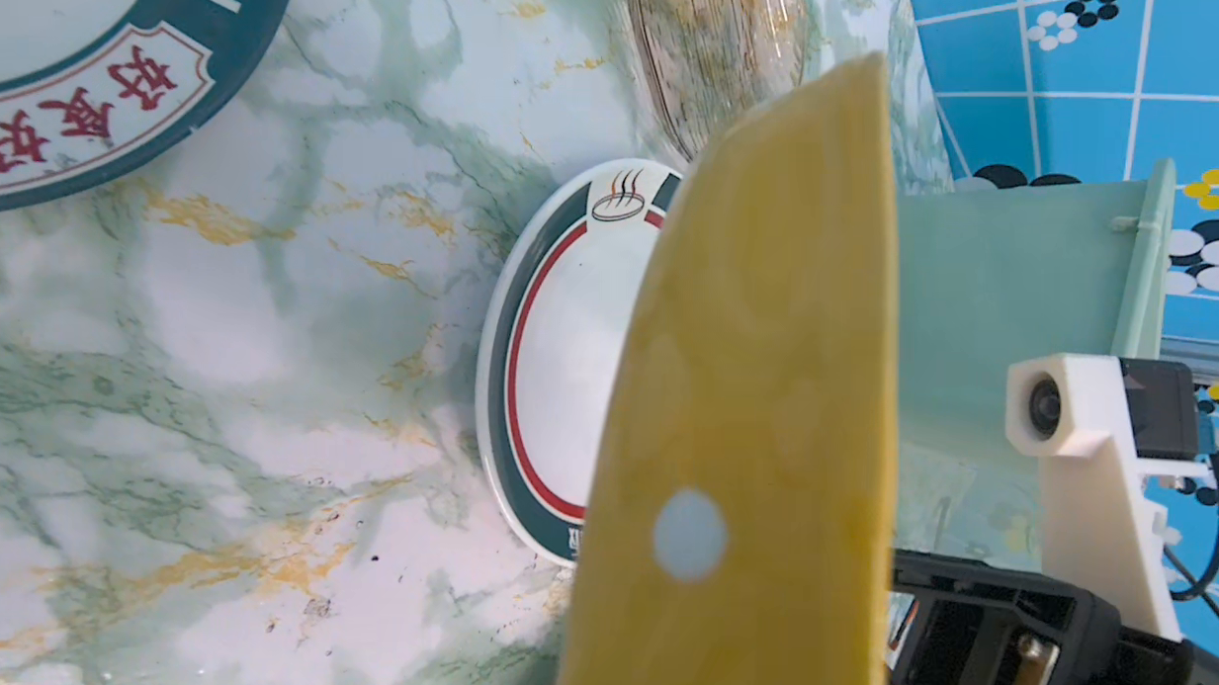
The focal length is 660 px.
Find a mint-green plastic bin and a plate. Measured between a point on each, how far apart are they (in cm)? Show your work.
Mint-green plastic bin: pixel (1029, 270), depth ~ 46.4 cm
Plate: pixel (581, 253), depth ~ 30.9 cm
Gap across the image ~ 30.1 cm
Depth gap = 46.4 - 30.9 = 15.5 cm
Distance = sqrt(gap across the image**2 + depth gap**2) = sqrt(30.1**2 + 15.5**2) = 33.9 cm
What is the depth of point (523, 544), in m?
0.309
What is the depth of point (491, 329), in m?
0.266
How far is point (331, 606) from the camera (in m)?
0.239
